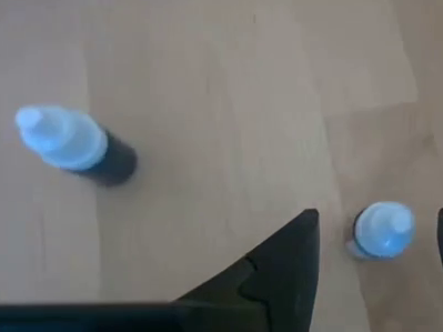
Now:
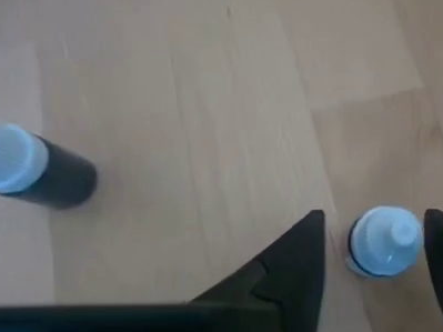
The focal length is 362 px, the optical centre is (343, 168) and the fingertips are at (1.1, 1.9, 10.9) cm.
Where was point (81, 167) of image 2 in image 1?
[127, 151]
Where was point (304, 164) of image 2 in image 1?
[316, 162]
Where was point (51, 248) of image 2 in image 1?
[97, 219]
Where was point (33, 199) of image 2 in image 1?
[89, 176]
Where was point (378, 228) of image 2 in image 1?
[380, 218]
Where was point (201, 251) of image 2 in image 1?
[223, 232]
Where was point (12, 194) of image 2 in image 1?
[77, 172]
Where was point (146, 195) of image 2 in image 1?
[179, 180]
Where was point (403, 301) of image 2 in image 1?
[396, 278]
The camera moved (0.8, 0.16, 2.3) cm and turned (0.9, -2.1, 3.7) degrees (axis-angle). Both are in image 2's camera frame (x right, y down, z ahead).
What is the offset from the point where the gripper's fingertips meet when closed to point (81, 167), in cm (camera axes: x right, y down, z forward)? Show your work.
Same point in image 1: (127, 151)
Lens distortion: small
Without the rotation = (127, 151) rotated by (-0.9, 2.1, -3.7) degrees = (144, 170)
Disparity in x = 144 - 81 = 63 px
Pixels from centre = 144 - 343 = -199 px
Depth = (focal length * move right - pixels from centre * move ahead) / disparity = (362 * 0.8 - (-199) * 2.3) / 63 = (289.6 - (-457.7)) / 63 = 747.3 / 63 = 11.9 cm
Right of the camera = (x - centre x) * depth / focal length = (81 - 343) * 11.9 / 362 = -8.6 cm
Down from the camera = (y - centre y) * depth / focal length = (167 - 168) * 11.9 / 362 = 0.0 cm
Offset = (right, down, depth) - fingertips = (-8.6, 0.0, 11.9) - (1.1, 1.9, 10.9) = (-9.7, -1.9, 1.0) cm
Between the fingers? no
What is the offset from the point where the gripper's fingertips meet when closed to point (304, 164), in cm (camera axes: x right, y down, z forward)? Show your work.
Same point in image 1: (316, 162)
Lens distortion: small
Without the rotation = (316, 162) rotated by (-0.9, 2.1, -3.7) degrees = (329, 169)
Disparity in x = 329 - 304 = 25 px
Pixels from centre = 329 - 343 = -14 px
Depth = (focal length * move right - pixels from centre * move ahead) / disparity = (362 * 0.8 - (-14) * 2.3) / 25 = (289.6 - (-32.2)) / 25 = 321.8 / 25 = 12.9 cm
Right of the camera = (x - centre x) * depth / focal length = (304 - 343) * 12.9 / 362 = -1.4 cm
Down from the camera = (y - centre y) * depth / focal length = (164 - 168) * 12.9 / 362 = -0.1 cm
Offset = (right, down, depth) - fingertips = (-1.4, -0.1, 12.9) - (1.1, 1.9, 10.9) = (-2.5, -2.0, 2.0) cm
Between the fingers? no
